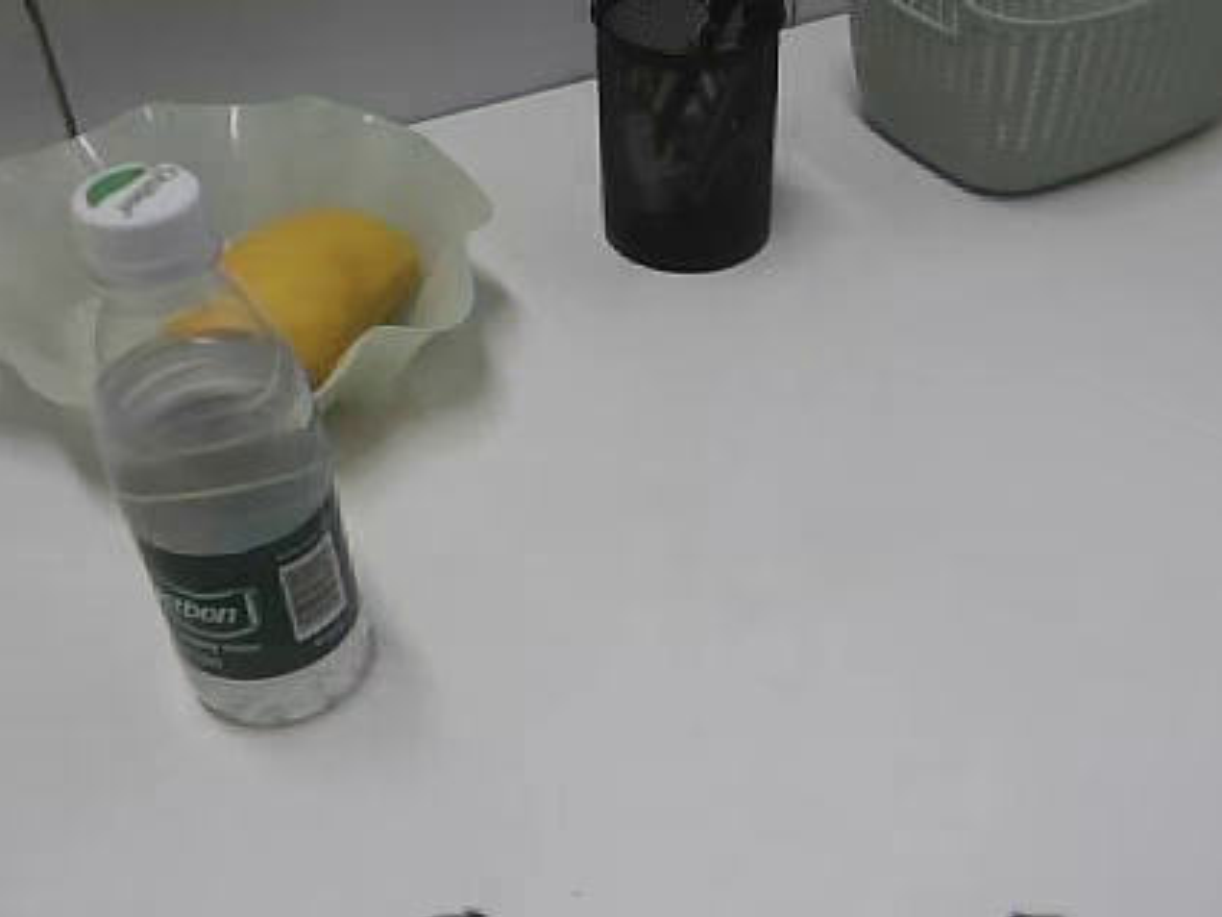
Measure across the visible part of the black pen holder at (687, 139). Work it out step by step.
Physical size ≈ 7.4 cm
Opposite edges: (600, 136), (773, 136)
Size in the image = 773 − 600 = 173 px
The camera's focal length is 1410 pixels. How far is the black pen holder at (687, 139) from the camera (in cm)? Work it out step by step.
Depth = focal length × physical size ÷ size in the image = 1410 × 7.4 ÷ 173 = 60.3 cm
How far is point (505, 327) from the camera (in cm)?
60.4
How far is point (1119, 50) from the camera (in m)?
0.639
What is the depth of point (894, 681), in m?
0.469
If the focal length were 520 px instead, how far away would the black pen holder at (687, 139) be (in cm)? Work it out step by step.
Depth = focal length × physical size ÷ size in the image = 520 × 7.4 ÷ 173 = 22.2 cm
